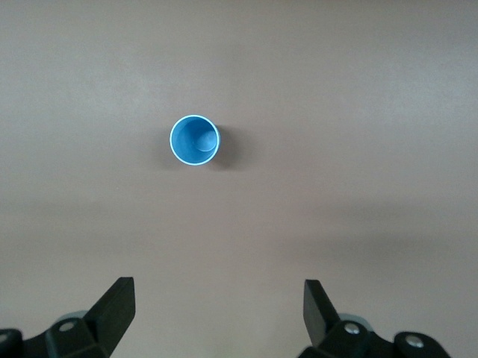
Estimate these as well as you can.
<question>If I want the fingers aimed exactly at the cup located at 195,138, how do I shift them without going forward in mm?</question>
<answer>73 left, 94 up</answer>
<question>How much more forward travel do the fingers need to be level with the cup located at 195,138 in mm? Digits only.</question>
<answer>408</answer>
